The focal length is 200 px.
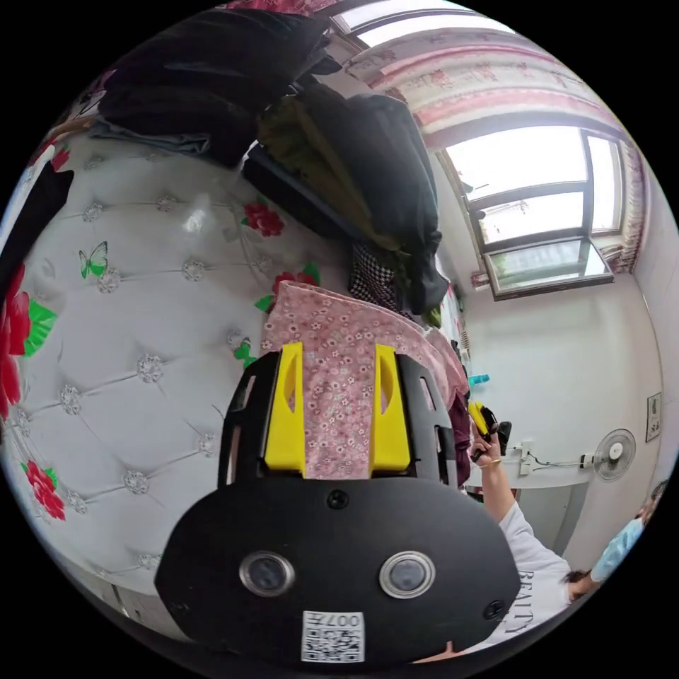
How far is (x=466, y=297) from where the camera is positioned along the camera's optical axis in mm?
1889

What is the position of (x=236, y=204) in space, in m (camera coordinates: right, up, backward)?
(-0.174, 0.234, -0.251)

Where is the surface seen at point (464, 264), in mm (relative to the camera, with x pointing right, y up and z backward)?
(1133, 763, -1570)

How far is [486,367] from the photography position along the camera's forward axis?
1625mm

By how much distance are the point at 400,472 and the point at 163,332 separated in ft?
0.836

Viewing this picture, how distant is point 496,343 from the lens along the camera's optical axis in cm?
159.7

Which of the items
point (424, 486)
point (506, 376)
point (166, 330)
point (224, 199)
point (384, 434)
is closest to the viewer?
point (424, 486)

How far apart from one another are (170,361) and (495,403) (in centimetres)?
212.5

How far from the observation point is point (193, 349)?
0.645 ft

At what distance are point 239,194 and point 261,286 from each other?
0.179 metres

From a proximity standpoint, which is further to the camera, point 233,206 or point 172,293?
point 233,206

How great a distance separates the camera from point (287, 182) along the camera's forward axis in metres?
0.267

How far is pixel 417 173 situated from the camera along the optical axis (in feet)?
0.738

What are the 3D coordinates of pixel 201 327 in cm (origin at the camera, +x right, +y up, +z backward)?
(-17.1, 2.4, -20.6)

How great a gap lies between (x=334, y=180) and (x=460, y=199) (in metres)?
1.448

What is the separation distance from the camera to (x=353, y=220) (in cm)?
30.7

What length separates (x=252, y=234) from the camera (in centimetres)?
27.3

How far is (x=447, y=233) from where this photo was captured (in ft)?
4.452

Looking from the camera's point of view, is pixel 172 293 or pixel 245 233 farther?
pixel 245 233

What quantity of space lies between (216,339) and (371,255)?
316 millimetres

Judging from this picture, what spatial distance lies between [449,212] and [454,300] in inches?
30.99

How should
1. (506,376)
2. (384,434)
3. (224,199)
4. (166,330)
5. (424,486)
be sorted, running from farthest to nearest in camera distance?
(506,376) > (224,199) > (166,330) > (384,434) > (424,486)

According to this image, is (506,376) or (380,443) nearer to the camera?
(380,443)
